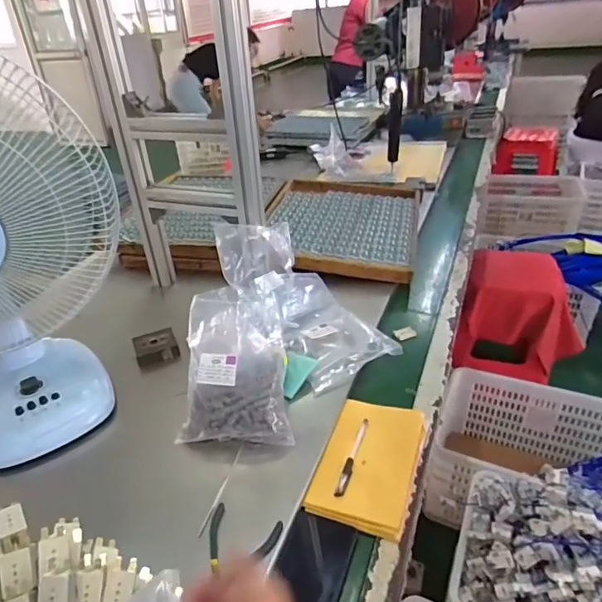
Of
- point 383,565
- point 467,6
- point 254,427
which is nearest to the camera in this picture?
point 383,565

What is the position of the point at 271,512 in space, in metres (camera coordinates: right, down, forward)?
(-0.039, 0.280, 0.608)

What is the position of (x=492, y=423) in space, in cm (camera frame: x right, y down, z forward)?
(65.2, 42.0, 163.1)

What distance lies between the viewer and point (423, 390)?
31.78 inches

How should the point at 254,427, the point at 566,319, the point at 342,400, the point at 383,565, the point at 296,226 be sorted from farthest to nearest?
1. the point at 566,319
2. the point at 296,226
3. the point at 342,400
4. the point at 254,427
5. the point at 383,565

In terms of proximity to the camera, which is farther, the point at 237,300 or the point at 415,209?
the point at 415,209

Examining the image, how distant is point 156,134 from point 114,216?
34.1 cm

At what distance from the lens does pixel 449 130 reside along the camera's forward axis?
2.173 metres

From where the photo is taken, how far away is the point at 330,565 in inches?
22.12

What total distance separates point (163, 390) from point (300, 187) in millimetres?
865

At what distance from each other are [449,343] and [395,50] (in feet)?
5.941

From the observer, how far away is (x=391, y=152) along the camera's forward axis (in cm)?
154.7

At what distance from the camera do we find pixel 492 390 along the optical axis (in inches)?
62.21

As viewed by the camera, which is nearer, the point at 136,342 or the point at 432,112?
the point at 136,342

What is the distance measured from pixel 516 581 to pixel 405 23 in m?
2.147

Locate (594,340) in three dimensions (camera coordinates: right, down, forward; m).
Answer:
(1.254, 0.174, 2.093)

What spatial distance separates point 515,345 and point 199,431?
1345mm

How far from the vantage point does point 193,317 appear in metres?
0.778

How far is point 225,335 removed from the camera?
2.383ft

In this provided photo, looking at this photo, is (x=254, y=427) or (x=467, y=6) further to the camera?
(x=467, y=6)

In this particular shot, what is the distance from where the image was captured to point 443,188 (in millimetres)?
1673

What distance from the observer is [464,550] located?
1076 mm

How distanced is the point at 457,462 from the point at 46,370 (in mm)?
1041
